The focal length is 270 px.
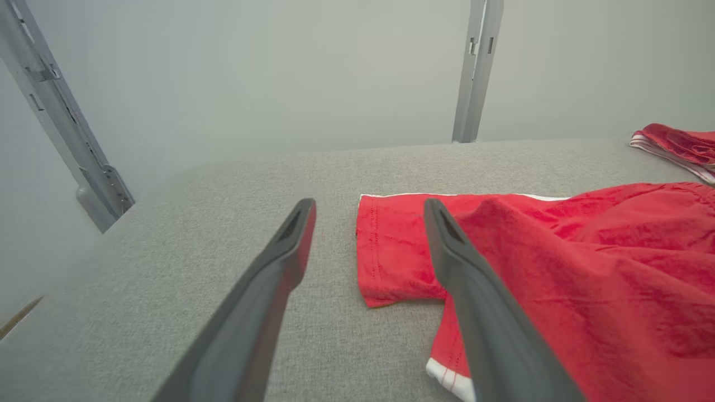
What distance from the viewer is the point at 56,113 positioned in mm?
570

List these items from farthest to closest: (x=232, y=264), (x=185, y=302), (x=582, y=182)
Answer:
1. (x=582, y=182)
2. (x=232, y=264)
3. (x=185, y=302)

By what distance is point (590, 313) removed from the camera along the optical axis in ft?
0.461

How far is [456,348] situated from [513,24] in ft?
2.391

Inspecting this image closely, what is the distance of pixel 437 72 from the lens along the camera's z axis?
66.1 centimetres

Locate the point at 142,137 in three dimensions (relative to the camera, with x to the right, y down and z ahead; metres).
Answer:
(-0.563, -0.146, 0.693)

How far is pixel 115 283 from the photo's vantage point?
0.241 metres

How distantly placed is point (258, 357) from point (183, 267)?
234mm

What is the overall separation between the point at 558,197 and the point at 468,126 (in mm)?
494

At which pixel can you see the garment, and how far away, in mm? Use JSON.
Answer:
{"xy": [558, 268], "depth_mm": 149}

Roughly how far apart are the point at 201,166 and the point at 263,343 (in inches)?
18.32

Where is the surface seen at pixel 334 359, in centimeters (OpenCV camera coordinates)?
(-1.5, 11.1, 17.7)

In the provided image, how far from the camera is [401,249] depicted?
233mm

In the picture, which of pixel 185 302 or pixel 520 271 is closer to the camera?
pixel 520 271

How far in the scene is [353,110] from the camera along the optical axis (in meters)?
0.698

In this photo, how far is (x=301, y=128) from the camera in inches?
28.14

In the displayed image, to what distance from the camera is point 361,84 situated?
2.179ft

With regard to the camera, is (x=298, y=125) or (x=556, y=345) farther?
(x=298, y=125)
